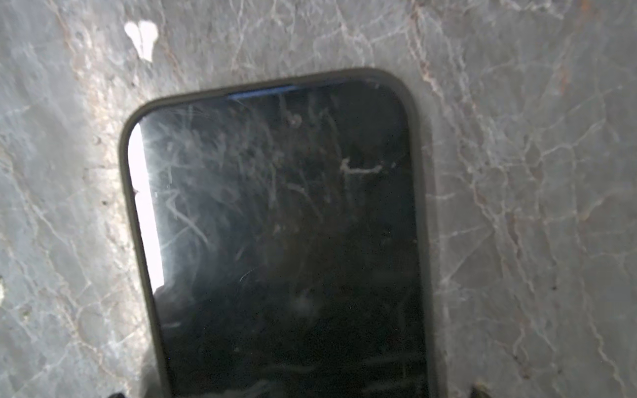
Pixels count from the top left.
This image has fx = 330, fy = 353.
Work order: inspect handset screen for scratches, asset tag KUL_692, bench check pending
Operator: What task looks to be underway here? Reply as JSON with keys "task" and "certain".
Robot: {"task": "unclear, possibly approaching the phone on the grey surface", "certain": false}
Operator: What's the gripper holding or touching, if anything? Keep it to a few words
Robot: Nothing that can be seen
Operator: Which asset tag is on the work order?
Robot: The asset tag is KUL_692.
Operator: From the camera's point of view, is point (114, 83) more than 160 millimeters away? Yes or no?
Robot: no
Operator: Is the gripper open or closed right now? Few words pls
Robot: Can't tell, jaws not clearly visible
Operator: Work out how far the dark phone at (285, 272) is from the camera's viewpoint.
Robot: 86 millimeters
